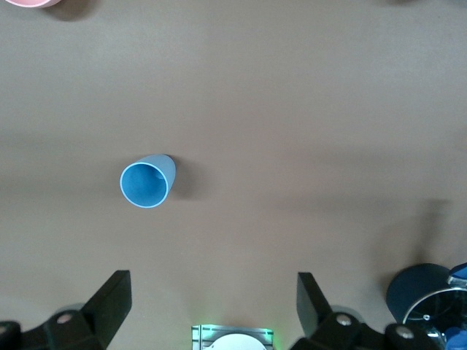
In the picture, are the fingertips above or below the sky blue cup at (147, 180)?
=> below
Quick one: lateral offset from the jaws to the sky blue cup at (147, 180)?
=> left: 149 mm
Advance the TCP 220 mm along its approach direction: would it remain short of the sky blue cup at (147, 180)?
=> yes
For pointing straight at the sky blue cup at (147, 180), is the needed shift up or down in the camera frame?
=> up
